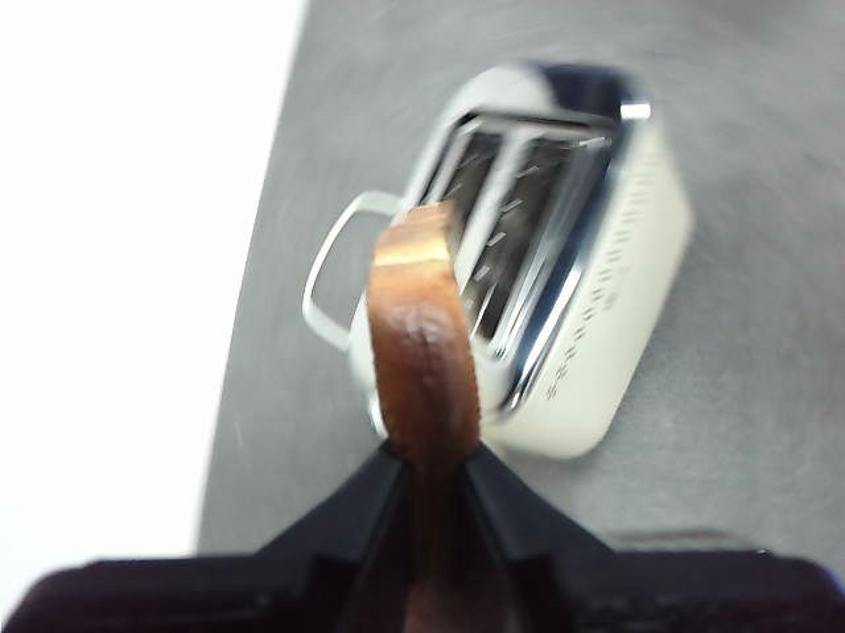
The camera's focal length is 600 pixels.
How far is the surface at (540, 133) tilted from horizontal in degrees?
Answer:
18°
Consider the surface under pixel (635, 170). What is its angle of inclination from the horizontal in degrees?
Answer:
89°
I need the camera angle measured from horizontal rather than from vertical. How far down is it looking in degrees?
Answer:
52°
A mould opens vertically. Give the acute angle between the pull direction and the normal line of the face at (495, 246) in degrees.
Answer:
7°
